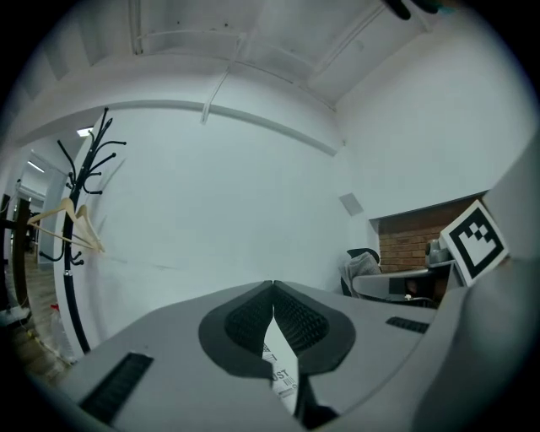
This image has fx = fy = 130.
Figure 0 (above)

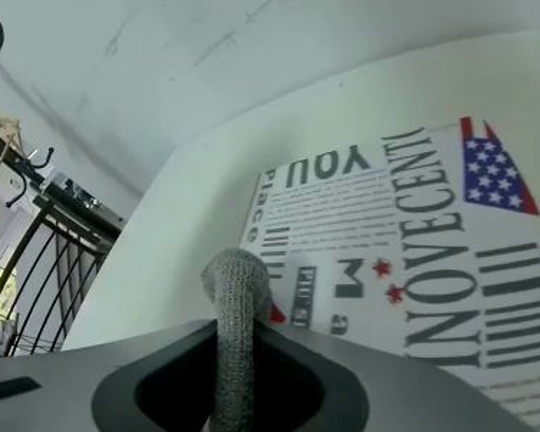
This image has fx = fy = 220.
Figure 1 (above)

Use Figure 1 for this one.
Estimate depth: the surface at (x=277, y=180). ~6.9 inches
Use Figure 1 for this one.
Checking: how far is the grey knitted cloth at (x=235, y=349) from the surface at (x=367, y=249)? ~3.1 inches
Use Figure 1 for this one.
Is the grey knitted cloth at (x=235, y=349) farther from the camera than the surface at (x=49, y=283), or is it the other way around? the surface at (x=49, y=283)
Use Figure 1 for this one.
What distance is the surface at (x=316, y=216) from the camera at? ~5.3 inches
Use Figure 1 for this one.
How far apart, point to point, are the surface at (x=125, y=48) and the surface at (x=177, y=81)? ~5.4 inches
